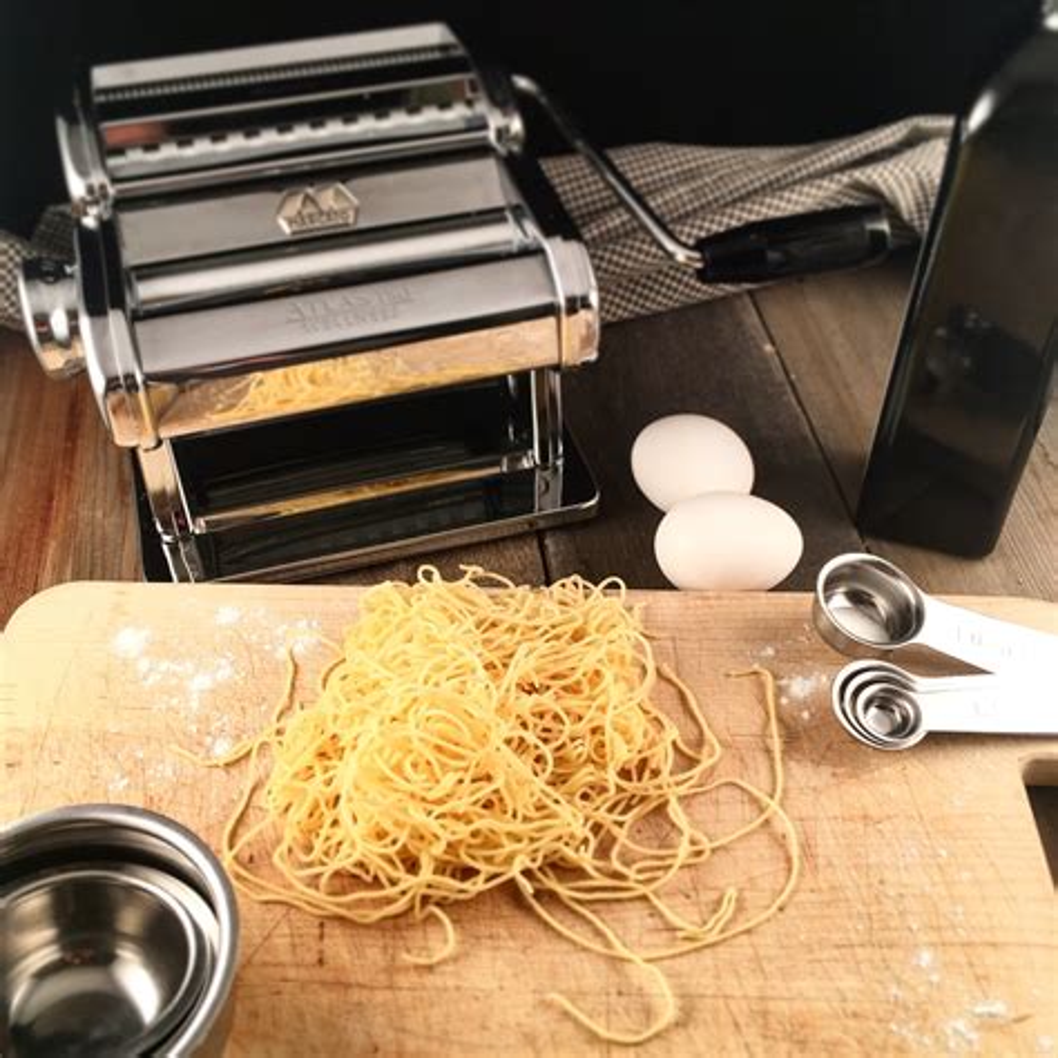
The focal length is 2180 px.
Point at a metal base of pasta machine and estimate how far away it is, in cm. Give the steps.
Position in the image: (393, 525)
Edge pixels: (143, 565), (594, 489)
Span in the image = √((594 - 143)² + (565 - 489)²) = 457 px
True span ≈ 18.4 cm
Depth = focal length × true span / span in the image = 2180 × 18.4 / 457 = 87.8 cm
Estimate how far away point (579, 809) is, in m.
0.734
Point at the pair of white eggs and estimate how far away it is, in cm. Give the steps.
Position in the image: (710, 507)
Edge pixels: (655, 422), (764, 590)
Span in the image = √((764 - 655)² + (590 - 422)²) = 200 px
True span ≈ 7.7 cm
Depth = focal length × true span / span in the image = 2180 × 7.7 / 200 = 83.9 cm
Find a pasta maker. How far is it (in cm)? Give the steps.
Position in the image: (342, 300)
Edge pixels: (21, 293), (878, 253)
Span in the image = √((878 - 21)² + (293 - 253)²) = 858 px
True span ≈ 33.4 cm
Depth = focal length × true span / span in the image = 2180 × 33.4 / 858 = 84.9 cm
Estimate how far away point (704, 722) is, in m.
0.769
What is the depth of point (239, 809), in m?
0.740
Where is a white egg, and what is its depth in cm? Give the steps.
Position in the image: (728, 543)
Edge pixels: (655, 543), (802, 543)
Span in the image = 802 - 655 = 147 px
True span ≈ 5.6 cm
Depth = focal length × true span / span in the image = 2180 × 5.6 / 147 = 83.0 cm
